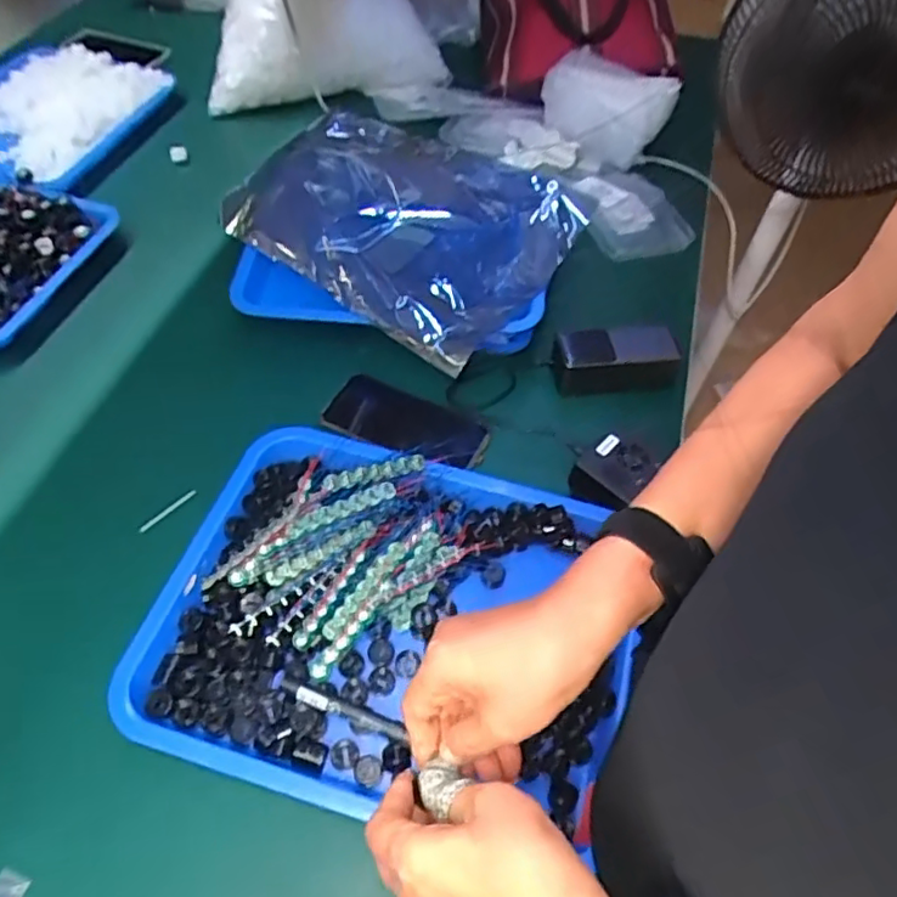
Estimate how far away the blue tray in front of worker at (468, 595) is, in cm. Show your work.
Edges: (169, 574), (628, 700)
True span ≈ 38.3 cm
Span in the image = √((628 − 169)² + (700 − 574)²) = 476 px
Focal length ≈ 700 px
Distance = focal length × true span / span in the image = 700 × 38.3 / 476 = 56.3 cm
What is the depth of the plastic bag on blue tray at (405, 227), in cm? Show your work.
Edges: (288, 140), (536, 298)
True span ≈ 30.8 cm
Span in the image = √((536 − 288)² + (298 − 140)²) = 294 px
Distance = focal length × true span / span in the image = 700 × 30.8 / 294 = 73.3 cm
